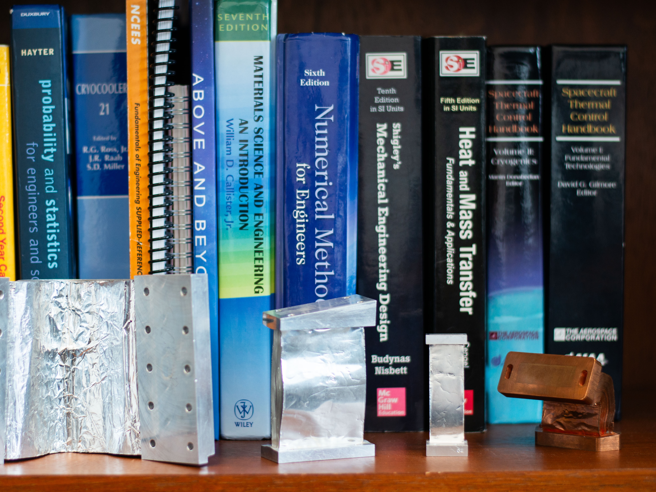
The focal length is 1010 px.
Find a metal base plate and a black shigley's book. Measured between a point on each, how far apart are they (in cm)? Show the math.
Metal base plate: at (317, 453), depth ~ 54.2 cm
Black shigley's book: at (392, 231), depth ~ 59.1 cm
Offset in the image plane ~ 12.8 cm
Depth offset = 59.1 - 54.2 = 4.9 cm
Total distance = sqrt(offset in the image plane**2 + depth offset**2) = sqrt(12.8**2 + 4.9**2) = 13.7 cm
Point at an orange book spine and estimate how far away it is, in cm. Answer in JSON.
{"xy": [137, 118], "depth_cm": 57.8}
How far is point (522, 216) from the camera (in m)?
0.60
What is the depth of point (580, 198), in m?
0.60
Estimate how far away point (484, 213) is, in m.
0.59
